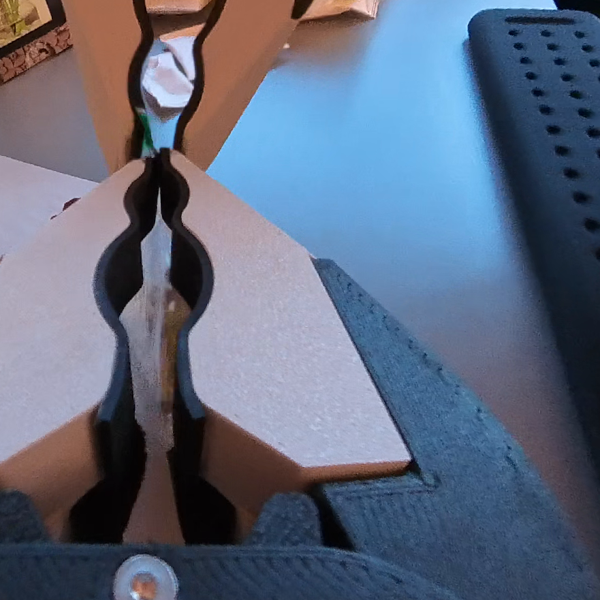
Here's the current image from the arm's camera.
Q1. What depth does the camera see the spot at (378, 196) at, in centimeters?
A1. 39.8 cm

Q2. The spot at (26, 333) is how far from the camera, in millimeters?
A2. 76 mm

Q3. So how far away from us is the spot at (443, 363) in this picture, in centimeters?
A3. 30.3 cm

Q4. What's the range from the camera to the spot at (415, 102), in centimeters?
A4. 45.8 cm

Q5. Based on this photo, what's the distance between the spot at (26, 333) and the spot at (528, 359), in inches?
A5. 11.9 in

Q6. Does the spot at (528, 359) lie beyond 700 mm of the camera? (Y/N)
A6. N

